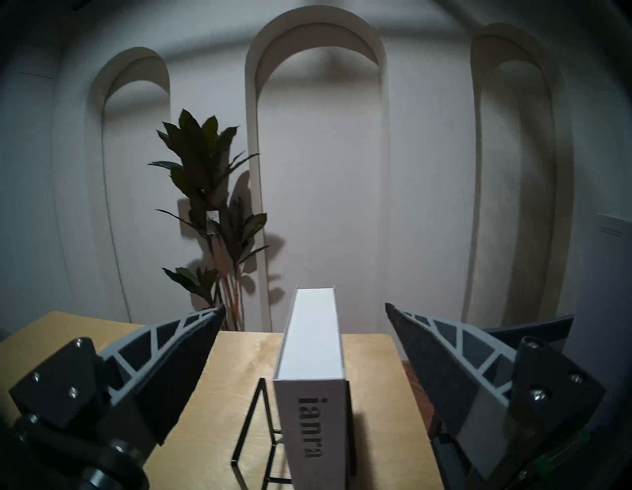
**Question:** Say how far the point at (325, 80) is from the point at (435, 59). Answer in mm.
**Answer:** roughly 653 mm

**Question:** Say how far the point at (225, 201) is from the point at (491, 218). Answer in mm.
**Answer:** roughly 1718 mm

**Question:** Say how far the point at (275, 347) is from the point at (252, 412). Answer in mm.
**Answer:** roughly 332 mm

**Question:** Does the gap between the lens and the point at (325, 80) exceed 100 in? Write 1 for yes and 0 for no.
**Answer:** 0

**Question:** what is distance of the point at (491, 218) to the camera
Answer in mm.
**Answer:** roughly 1479 mm

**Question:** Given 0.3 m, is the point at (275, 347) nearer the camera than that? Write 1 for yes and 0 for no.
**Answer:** 0

